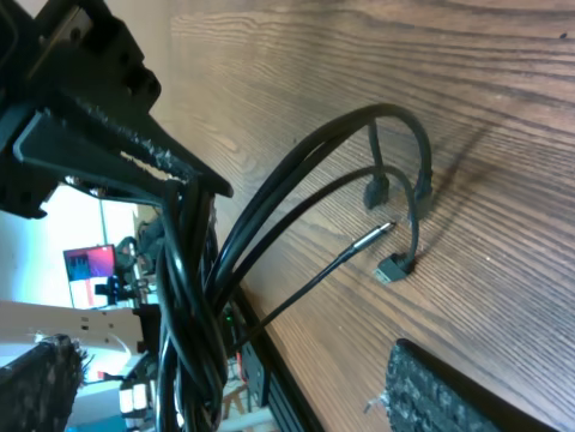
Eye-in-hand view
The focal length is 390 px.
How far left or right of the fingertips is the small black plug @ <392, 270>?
right 3.9 inches
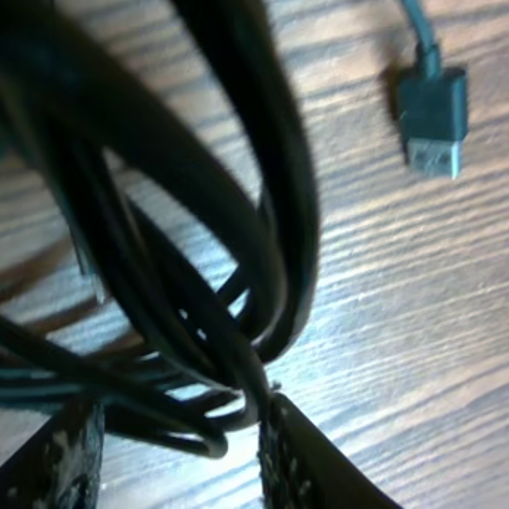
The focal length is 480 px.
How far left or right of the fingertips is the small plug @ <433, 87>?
right 2.4 inches
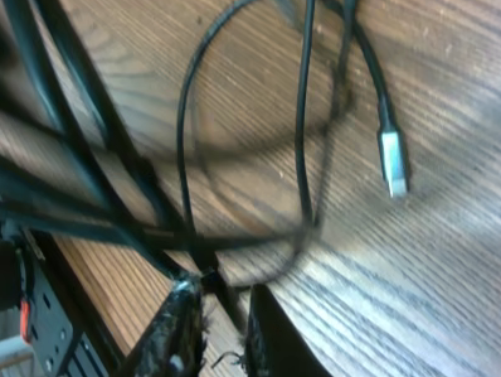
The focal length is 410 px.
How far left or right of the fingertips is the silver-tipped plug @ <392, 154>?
right 2.9 inches
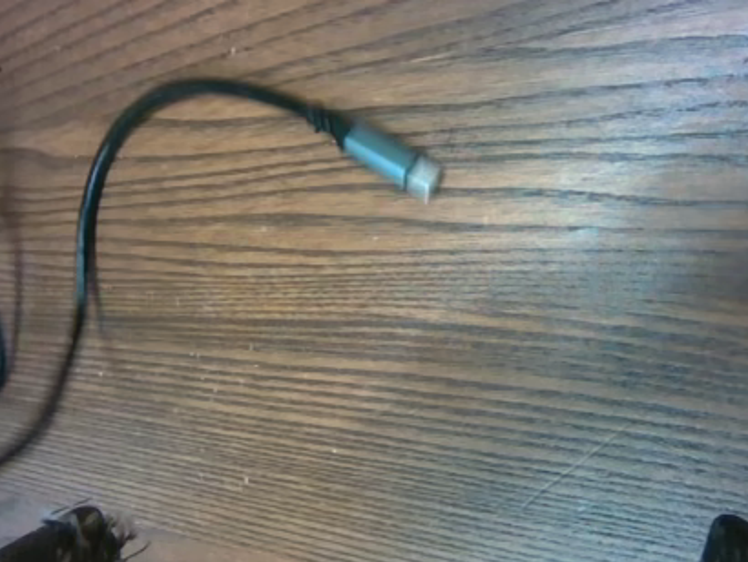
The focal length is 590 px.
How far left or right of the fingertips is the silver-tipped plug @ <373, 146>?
left 0.5 inches
